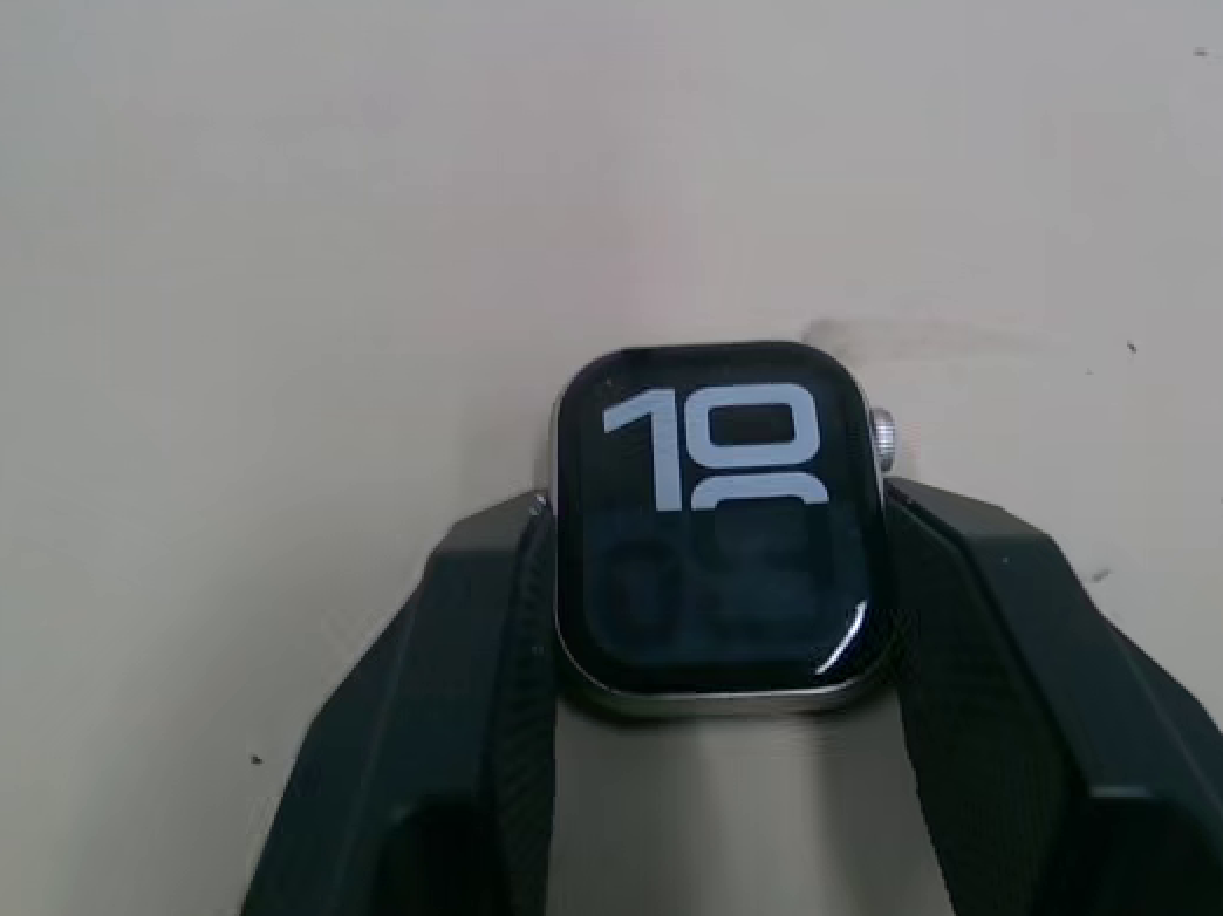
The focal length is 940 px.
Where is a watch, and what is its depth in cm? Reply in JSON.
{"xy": [720, 521], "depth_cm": 9.4}
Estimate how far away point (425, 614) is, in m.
0.07
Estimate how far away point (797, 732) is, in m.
0.10
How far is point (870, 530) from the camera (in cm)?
9.4
